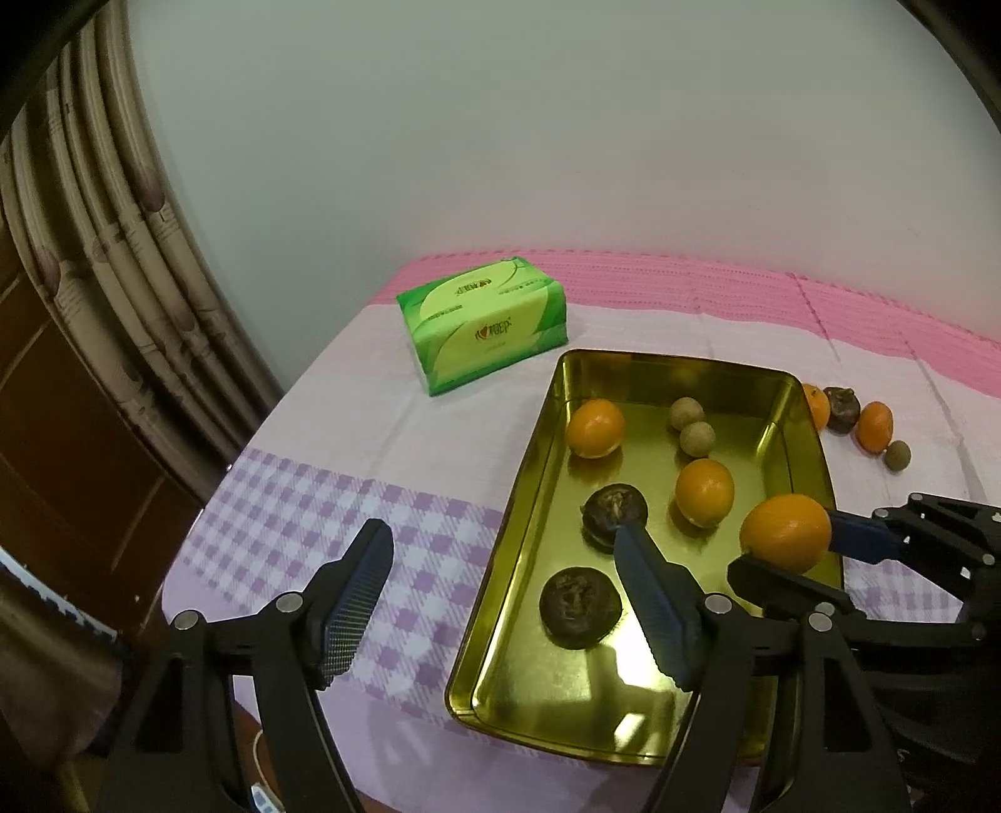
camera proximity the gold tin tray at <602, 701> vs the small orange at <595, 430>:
the gold tin tray
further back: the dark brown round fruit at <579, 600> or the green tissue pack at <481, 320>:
the green tissue pack
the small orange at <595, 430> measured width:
3.8 cm
